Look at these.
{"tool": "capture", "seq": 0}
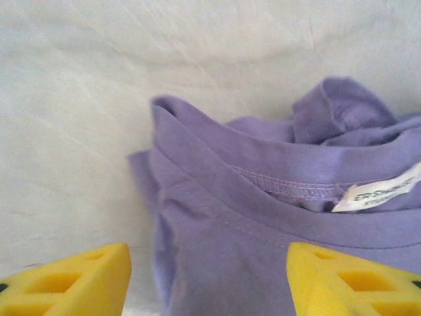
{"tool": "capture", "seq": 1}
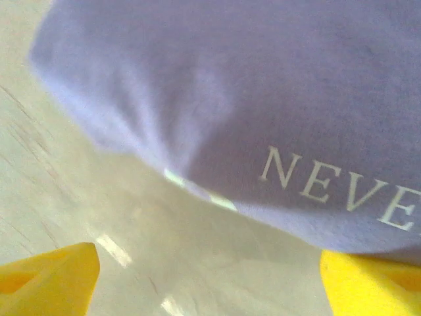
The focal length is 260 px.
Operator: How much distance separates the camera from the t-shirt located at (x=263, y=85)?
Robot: 4.0 inches
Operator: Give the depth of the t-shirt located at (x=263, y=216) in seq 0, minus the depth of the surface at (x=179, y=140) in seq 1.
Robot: 1.1 inches
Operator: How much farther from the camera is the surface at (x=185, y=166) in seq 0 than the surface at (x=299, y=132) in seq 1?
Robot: 1.6 inches
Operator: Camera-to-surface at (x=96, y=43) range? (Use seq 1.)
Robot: 4.7 inches
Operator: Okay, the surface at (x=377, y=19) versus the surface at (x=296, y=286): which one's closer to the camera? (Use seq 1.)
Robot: the surface at (x=377, y=19)
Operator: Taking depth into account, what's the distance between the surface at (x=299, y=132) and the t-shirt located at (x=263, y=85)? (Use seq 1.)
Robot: 0.9 inches
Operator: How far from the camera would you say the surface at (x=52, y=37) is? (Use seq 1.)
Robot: 5.0 inches
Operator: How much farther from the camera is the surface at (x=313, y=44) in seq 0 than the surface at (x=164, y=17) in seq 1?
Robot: 2.1 inches
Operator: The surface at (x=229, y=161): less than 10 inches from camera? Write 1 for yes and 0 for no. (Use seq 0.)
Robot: 1
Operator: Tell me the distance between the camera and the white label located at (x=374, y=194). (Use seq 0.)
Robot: 5.2 inches
